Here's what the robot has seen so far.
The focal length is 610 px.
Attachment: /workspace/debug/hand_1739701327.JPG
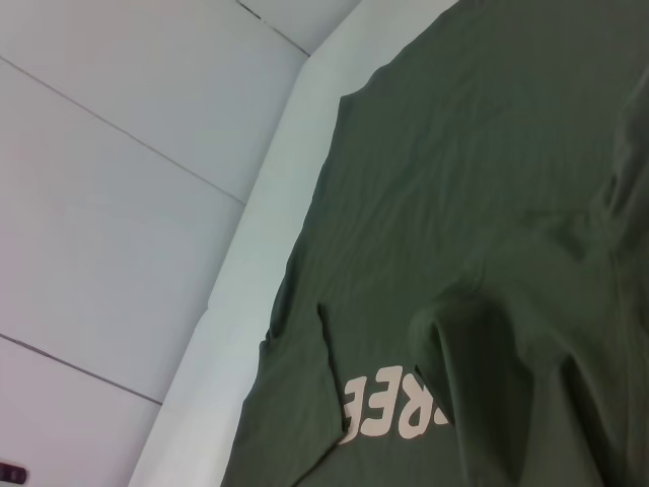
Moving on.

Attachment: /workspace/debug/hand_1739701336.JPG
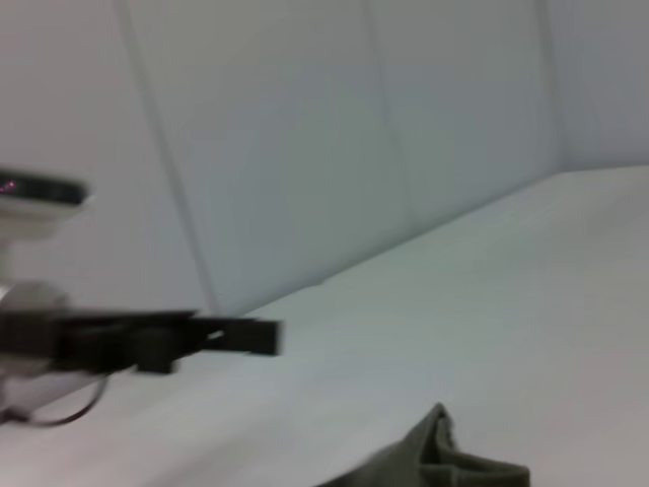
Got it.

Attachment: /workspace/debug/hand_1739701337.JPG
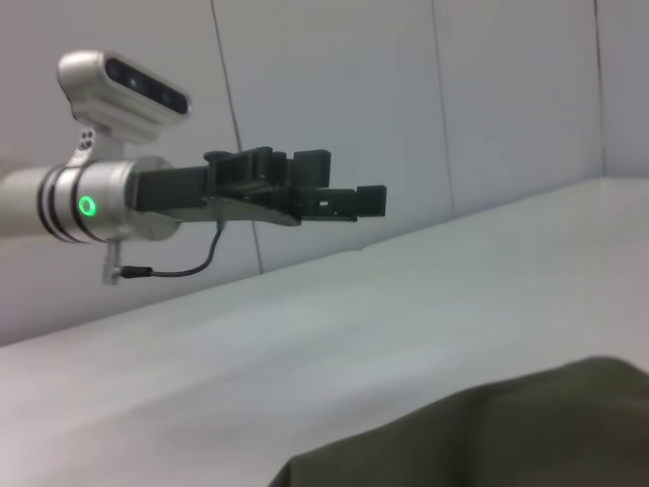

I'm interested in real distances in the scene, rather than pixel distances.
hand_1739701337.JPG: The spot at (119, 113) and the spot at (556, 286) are four hundred fifty-nine millimetres apart.
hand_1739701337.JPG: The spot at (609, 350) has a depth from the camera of four hundred seventy-five millimetres.
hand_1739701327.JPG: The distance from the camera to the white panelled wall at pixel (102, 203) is one thousand two millimetres.
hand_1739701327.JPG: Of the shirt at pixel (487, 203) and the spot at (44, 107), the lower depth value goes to the shirt at pixel (487, 203).
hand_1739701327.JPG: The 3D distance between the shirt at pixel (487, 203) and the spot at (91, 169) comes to seven hundred forty-nine millimetres.
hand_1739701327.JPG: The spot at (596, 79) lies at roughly four hundred twenty-seven millimetres from the camera.
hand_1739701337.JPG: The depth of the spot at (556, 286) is six hundred forty-six millimetres.
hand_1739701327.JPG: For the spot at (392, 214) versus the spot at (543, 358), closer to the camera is the spot at (543, 358).
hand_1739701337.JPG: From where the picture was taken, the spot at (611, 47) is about one thousand two hundred twenty millimetres away.
